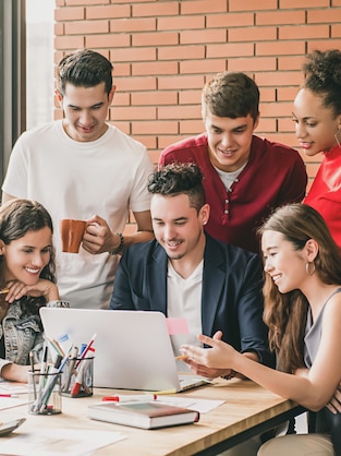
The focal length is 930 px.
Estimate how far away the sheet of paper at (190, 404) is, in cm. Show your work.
Edges: (155, 399), (221, 405)
Real span ≈ 18.6 cm
Apparent span = √((221 − 155)² + (405 − 399)²) = 66 px
Depth = focal length × real span / apparent span = 930 × 18.6 / 66 = 262.1 cm
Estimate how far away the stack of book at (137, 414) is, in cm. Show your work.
Edges: (88, 415), (199, 415)
Real span ≈ 28.3 cm
Apparent span = 199 − 88 = 111 px
Depth = focal length × real span / apparent span = 930 × 28.3 / 111 = 237.1 cm
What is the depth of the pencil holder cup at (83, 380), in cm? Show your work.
Edges: (77, 358), (77, 398)
Real span ≈ 11.5 cm
Apparent span = 398 − 358 = 40 px
Depth = focal length × real span / apparent span = 930 × 11.5 / 40 = 267.4 cm
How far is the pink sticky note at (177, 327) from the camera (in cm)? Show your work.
Edges: (166, 326), (188, 326)
Real span ≈ 6.5 cm
Apparent span = 188 − 166 = 22 px
Depth = focal length × real span / apparent span = 930 × 6.5 / 22 = 274.8 cm
